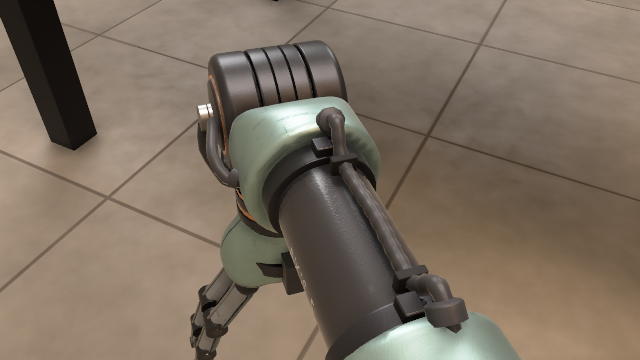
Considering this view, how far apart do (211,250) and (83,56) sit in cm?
81.4

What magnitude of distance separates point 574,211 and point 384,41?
758mm

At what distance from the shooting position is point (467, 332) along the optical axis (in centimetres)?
16.0

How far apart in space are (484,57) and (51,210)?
46.11 inches

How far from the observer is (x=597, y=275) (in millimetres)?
928

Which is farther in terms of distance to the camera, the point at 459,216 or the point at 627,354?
the point at 459,216

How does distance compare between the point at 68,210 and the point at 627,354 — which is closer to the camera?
the point at 627,354

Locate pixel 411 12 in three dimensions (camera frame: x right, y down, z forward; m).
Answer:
(0.296, -0.542, 1.694)

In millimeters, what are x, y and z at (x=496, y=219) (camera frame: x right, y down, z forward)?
(345, 77, 1022)

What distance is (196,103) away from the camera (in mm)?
1285

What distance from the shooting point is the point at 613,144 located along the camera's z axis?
1.208 meters

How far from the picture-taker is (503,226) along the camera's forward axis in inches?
39.72

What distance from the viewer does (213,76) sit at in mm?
286

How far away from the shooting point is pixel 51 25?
38.82 inches

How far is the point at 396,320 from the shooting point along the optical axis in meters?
0.171

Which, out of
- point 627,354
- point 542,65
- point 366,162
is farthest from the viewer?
point 542,65

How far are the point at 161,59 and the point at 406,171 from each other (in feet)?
2.501

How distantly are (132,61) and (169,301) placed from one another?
80.9cm

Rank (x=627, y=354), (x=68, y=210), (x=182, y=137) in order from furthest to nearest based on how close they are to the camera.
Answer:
(x=182, y=137)
(x=68, y=210)
(x=627, y=354)

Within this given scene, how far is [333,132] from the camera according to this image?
227mm

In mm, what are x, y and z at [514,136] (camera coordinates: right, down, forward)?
(454, -101, 1221)

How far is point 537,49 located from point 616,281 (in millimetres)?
840

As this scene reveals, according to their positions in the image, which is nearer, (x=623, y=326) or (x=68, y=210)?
(x=623, y=326)
